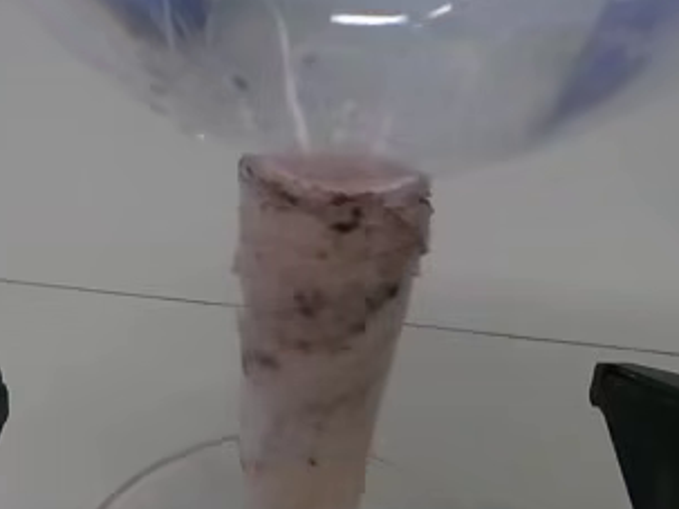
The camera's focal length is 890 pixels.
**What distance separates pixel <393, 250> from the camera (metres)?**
Approx. 0.082 m

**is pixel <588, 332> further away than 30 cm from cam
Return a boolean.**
False

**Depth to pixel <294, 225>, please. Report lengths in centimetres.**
Approx. 7.9 cm

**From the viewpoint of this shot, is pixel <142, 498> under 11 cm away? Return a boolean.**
False

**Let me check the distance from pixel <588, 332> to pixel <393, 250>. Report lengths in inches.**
Approx. 5.0 in

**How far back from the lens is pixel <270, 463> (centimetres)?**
Approx. 10.6 cm

